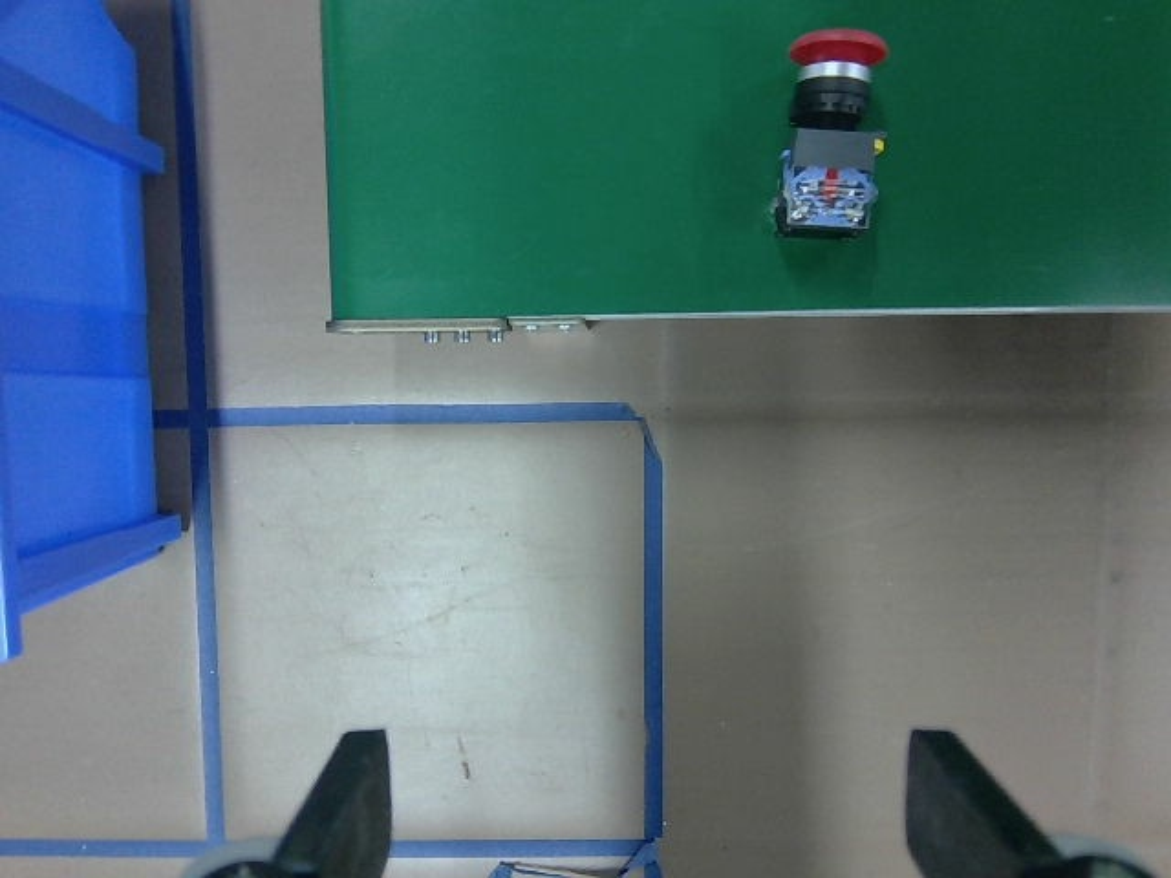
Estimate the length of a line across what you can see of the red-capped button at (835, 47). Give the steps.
Real size ~ 3.9 cm
Edges: (791, 47), (888, 47)
Size in pixels = 888 - 791 = 97 px
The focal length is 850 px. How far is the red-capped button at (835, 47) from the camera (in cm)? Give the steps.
Depth = focal length * real size / size in pixels = 850 * 3.9 / 97 = 34.2 cm
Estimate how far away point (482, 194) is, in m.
0.369
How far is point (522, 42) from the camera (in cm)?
36.5
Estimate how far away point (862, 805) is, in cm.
46.2
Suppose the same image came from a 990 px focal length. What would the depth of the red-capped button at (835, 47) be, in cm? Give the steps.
Depth = focal length * real size / size in pixels = 990 * 3.9 / 97 = 39.8 cm
